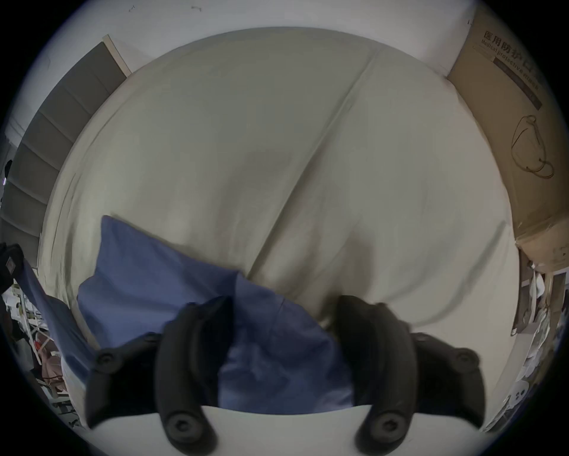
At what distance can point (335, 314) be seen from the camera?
94 millimetres

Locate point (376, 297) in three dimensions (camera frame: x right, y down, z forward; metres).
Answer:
(0.059, 0.045, 0.092)

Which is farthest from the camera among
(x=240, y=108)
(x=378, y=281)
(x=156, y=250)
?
(x=240, y=108)

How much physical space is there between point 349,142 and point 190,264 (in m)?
0.16

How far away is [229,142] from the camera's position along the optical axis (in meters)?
0.12

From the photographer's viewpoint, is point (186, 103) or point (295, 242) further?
point (186, 103)

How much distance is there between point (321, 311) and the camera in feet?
0.31

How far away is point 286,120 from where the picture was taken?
0.13 metres

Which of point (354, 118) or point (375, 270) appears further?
point (354, 118)

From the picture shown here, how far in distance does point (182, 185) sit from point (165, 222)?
33 millimetres

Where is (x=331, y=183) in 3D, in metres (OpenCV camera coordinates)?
(0.032, -0.031, 0.111)

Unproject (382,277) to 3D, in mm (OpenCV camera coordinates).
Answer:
(63, 32, 95)

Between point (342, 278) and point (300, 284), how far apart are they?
26 millimetres

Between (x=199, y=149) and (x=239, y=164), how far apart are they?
4.7 cm

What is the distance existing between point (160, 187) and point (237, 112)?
10.1cm

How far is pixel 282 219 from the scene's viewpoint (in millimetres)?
107

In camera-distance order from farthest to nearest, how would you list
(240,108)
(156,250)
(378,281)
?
(240,108)
(156,250)
(378,281)

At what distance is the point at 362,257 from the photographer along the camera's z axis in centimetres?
9.9

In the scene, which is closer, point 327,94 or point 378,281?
point 378,281

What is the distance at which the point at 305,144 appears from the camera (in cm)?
12.0

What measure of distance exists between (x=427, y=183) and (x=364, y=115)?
87 millimetres

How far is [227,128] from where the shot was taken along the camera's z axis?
0.13 m

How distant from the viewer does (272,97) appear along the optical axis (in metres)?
0.14
